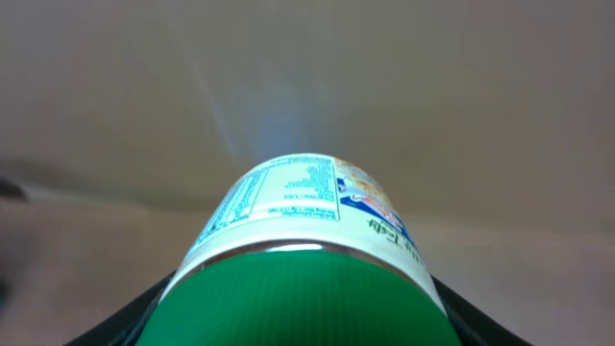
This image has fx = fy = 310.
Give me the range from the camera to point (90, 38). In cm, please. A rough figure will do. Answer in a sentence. From where the picture was taken, point (90, 38) is about 38 cm away.
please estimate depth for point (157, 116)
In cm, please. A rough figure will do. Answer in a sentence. Seen from the camera, point (157, 116) lies at a depth of 48 cm.
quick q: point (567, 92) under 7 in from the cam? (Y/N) N
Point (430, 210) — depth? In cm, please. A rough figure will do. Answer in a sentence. Looking through the camera, point (430, 210) is about 55 cm away.
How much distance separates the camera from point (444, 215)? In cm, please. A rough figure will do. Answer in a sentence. Looking through the camera, point (444, 215) is about 55 cm away.
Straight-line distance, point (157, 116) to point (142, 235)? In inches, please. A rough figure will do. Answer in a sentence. Point (157, 116) and point (142, 235) are 10 in apart.
